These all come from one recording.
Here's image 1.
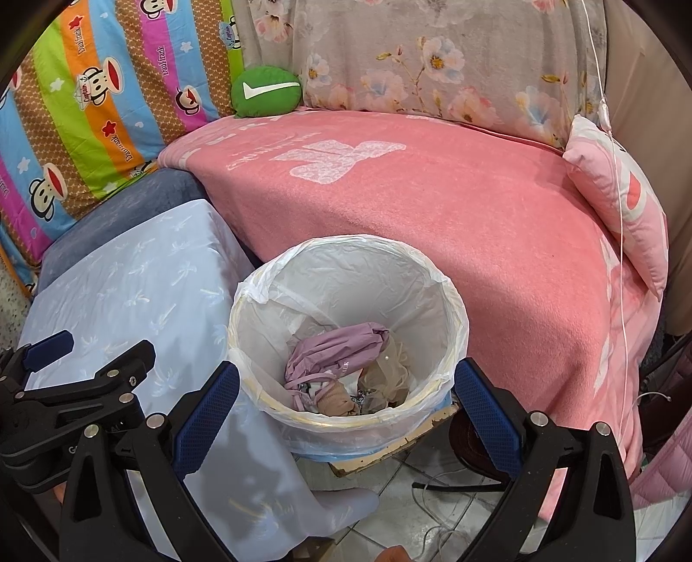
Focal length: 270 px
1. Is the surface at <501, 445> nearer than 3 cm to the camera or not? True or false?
False
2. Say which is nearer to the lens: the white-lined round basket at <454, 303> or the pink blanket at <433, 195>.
The white-lined round basket
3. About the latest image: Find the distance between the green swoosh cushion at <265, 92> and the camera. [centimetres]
Approximately 95.1 cm
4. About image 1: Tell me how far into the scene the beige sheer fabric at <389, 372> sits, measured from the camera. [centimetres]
Approximately 37.4 cm
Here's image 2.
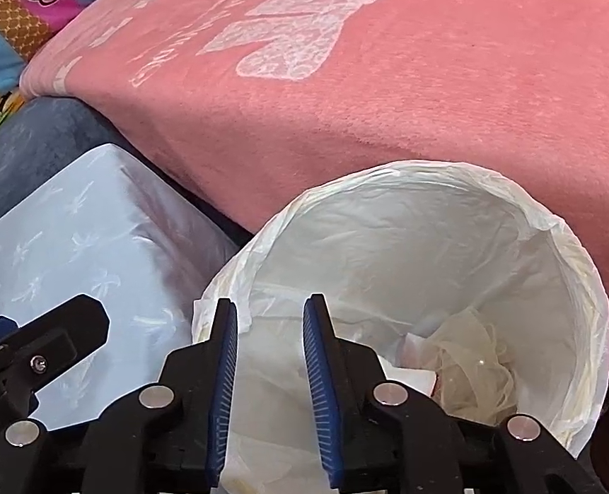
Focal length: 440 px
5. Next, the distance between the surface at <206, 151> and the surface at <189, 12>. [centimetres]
Approximately 33.0 cm
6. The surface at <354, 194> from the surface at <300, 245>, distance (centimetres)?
Approximately 5.5 cm
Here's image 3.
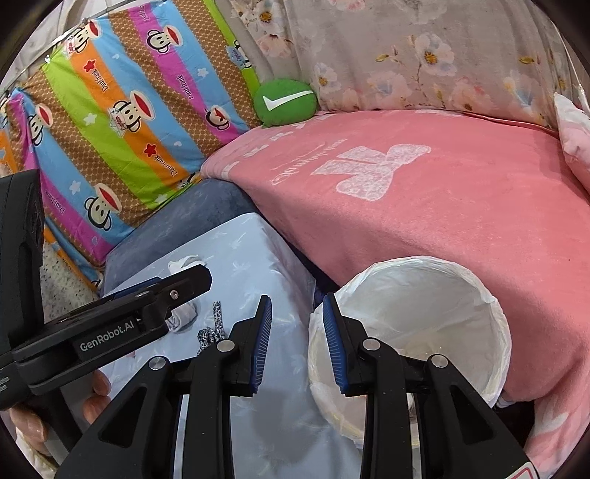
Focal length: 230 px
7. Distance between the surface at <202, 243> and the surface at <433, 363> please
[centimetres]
Approximately 57.9 cm
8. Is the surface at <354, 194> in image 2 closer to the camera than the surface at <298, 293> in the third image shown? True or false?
True
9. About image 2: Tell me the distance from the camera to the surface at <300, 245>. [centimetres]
Approximately 33.0 cm
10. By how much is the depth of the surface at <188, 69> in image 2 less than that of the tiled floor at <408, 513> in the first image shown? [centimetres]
14.7 cm
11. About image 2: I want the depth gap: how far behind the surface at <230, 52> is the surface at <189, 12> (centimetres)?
Approximately 20.5 cm
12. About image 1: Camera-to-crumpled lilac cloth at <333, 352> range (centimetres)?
Approximately 37.3 cm
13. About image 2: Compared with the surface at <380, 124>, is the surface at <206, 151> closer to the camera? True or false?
False
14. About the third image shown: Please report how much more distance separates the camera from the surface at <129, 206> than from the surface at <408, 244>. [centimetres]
Approximately 55.6 cm
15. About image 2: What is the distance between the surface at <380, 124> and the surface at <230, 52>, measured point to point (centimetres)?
Approximately 24.0 cm
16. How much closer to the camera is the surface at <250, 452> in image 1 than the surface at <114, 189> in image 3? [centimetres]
59.6 cm
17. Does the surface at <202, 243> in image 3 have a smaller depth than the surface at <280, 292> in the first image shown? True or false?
False
